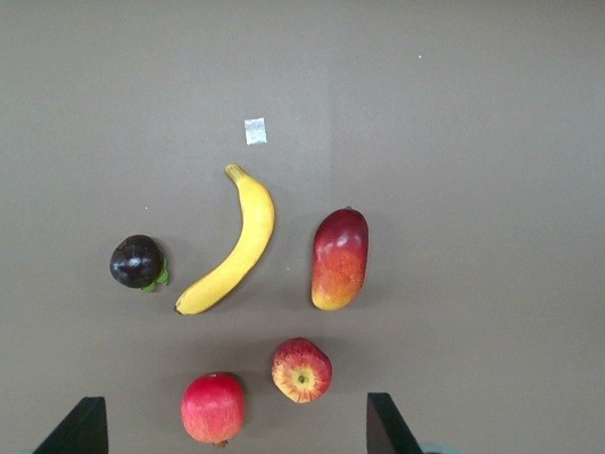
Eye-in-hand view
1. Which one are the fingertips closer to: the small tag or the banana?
Comparing the small tag with the banana, the fingertips are nearer to the banana.
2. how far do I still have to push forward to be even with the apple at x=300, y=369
The approach depth from the fingertips to the apple at x=300, y=369 is about 32.5 centimeters.
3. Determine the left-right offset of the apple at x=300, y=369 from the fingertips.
The lateral shift required before the jaws line up with the apple at x=300, y=369 is 4.7 centimeters right.
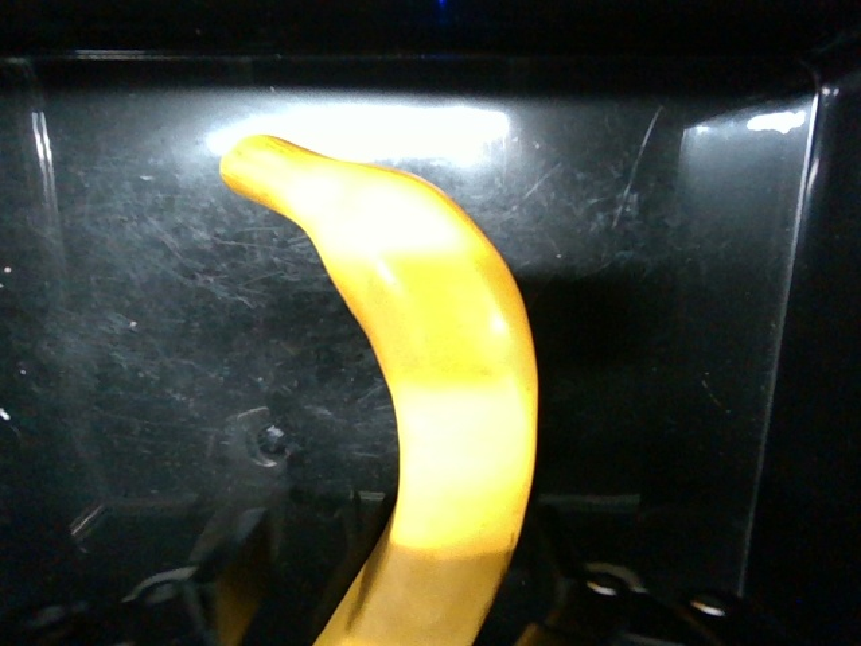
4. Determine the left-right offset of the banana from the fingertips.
The lateral shift required before the jaws line up with the banana is 1.0 centimeters right.
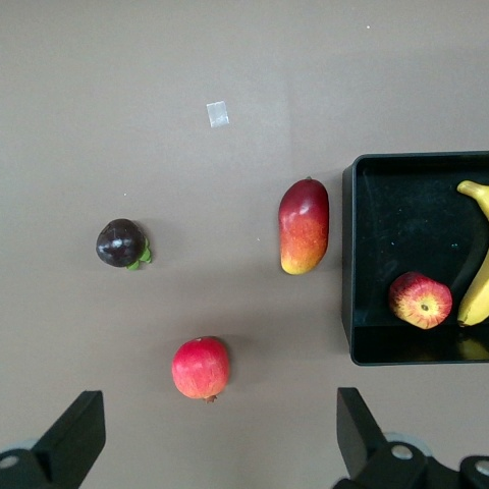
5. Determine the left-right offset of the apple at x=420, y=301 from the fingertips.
The lateral shift required before the jaws line up with the apple at x=420, y=301 is 22.1 centimeters right.
